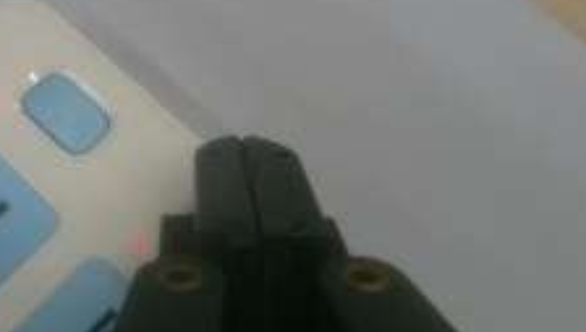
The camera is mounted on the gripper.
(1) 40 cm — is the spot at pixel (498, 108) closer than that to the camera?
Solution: yes
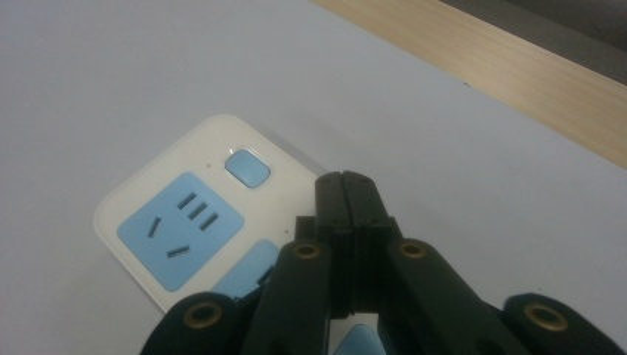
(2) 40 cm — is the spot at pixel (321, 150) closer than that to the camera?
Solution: yes
